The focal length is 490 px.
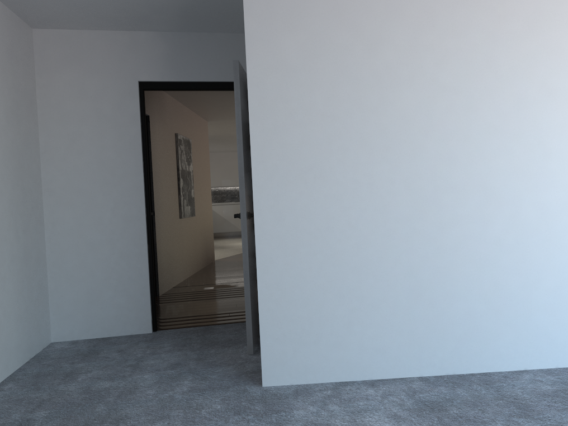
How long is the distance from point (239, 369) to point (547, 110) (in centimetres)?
245

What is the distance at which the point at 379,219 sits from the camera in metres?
2.79

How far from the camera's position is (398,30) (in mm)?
2750

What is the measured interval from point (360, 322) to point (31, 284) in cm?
251

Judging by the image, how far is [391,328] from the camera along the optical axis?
2.81 metres

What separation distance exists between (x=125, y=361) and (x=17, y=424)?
920 mm

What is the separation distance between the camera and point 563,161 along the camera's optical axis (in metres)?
2.72

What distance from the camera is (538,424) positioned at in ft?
6.99

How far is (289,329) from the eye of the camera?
9.33ft

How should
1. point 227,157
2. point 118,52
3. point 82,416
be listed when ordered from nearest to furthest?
1. point 82,416
2. point 118,52
3. point 227,157

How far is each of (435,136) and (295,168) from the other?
830 mm

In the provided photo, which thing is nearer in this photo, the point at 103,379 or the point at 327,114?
the point at 327,114

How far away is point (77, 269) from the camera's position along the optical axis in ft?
13.8

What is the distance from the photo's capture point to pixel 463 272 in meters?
2.77

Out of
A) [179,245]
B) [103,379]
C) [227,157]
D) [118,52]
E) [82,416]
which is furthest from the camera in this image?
[227,157]

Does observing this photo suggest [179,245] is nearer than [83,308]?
No

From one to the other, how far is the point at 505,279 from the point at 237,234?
39.8 ft

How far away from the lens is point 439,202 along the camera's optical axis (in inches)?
109

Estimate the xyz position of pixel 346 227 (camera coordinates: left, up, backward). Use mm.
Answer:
(-358, -82, -2804)

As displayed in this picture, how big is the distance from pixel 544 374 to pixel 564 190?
3.51ft

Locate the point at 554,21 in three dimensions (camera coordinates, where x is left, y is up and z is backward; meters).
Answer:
(-1.57, 1.11, -2.69)

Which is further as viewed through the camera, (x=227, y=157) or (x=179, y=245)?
(x=227, y=157)

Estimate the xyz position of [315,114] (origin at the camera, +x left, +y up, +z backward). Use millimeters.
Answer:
(-178, 559, -2793)
